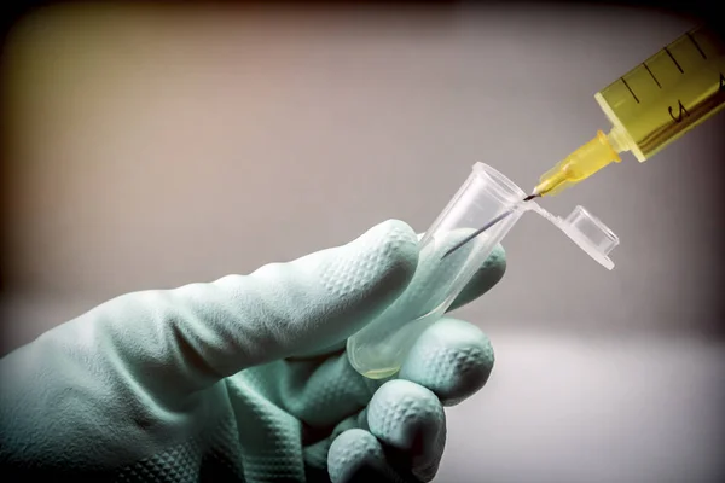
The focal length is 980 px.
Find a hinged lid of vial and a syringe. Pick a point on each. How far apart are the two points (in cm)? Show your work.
Hinged lid of vial: pixel (586, 233), depth ~ 16.1 cm
Syringe: pixel (644, 111), depth ~ 16.1 cm
Offset across the image ~ 2.2 cm
Depth offset = 16.1 - 16.1 = 0.0 cm
Distance = sqrt(offset across the image**2 + depth offset**2) = sqrt(2.2**2 + 0.0**2) = 2.2 cm
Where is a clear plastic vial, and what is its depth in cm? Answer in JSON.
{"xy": [458, 265], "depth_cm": 16.7}
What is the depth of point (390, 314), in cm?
17.1
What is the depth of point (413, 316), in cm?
17.0
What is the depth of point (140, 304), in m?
0.171
